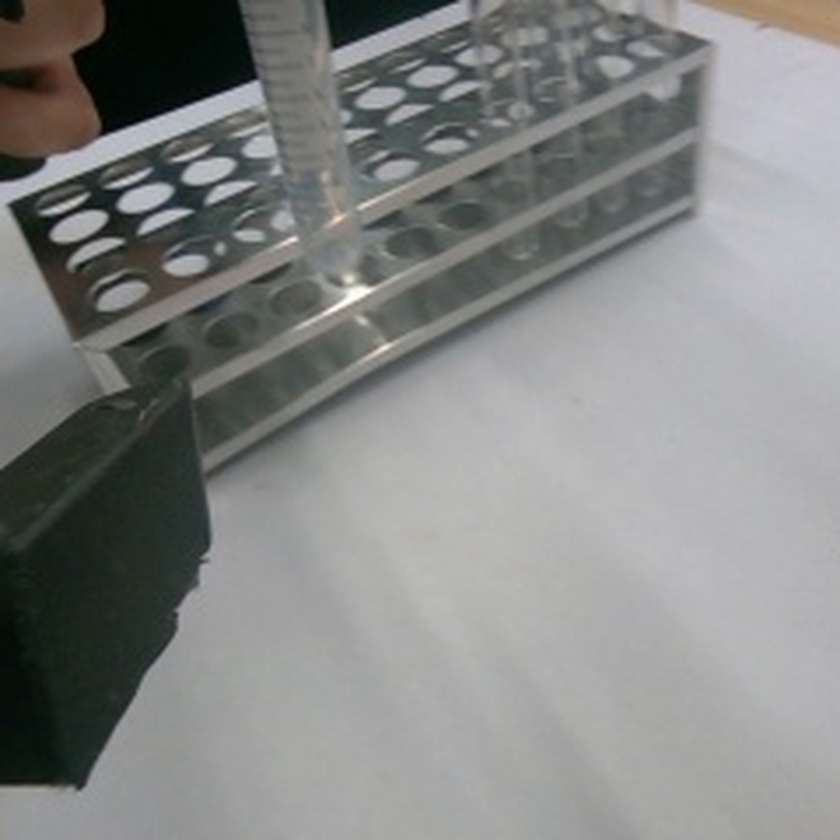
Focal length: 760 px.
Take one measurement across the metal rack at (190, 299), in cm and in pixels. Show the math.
True span ≈ 10.9 cm
Edge pixels: (340, 77), (443, 330)
Span in the image = sqrt((443 - 340)^2 + (330 - 77)^2) = 273 px
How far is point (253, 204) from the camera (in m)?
0.24
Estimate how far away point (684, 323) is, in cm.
28.4
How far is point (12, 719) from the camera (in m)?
0.07
